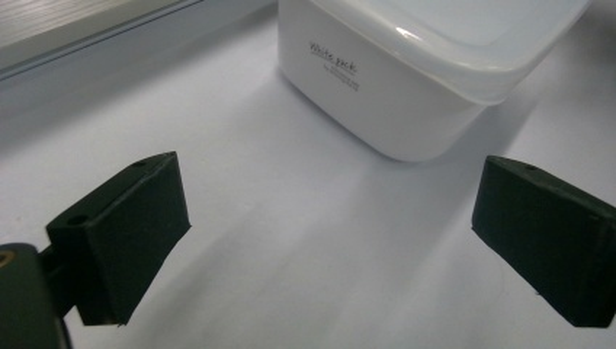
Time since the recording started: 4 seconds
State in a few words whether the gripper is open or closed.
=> open
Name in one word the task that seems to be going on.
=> grasping
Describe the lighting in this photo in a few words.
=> dim, with soft shadows
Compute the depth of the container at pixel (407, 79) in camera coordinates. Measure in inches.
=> 4.5
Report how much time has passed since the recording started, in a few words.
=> 4 seconds
